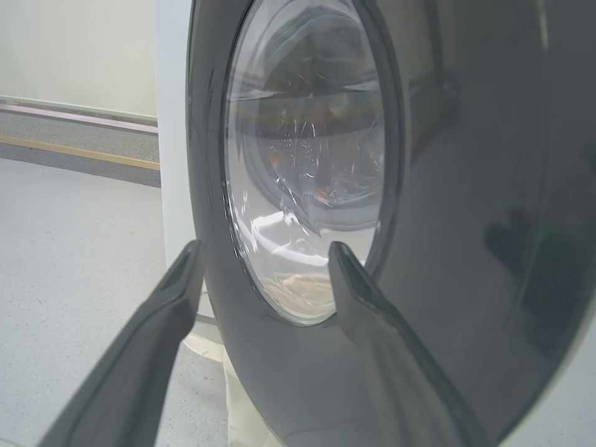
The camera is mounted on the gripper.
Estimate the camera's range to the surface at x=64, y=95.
About 134.4 cm from the camera.
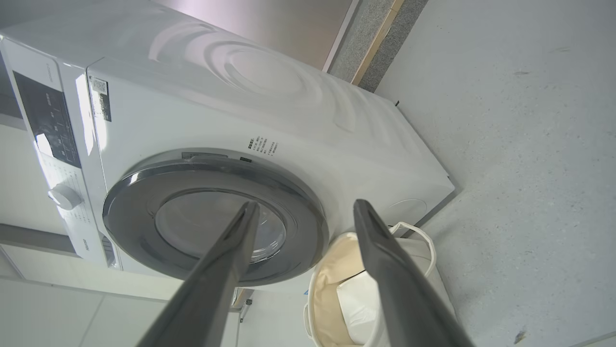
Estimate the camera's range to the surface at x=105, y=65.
About 33.6 cm from the camera.
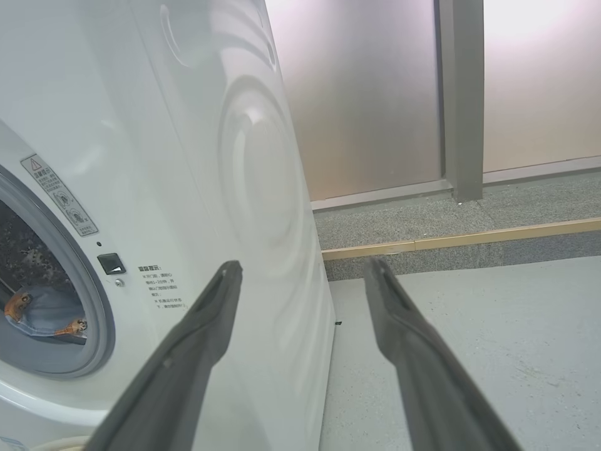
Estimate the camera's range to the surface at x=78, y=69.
About 20.7 cm from the camera.
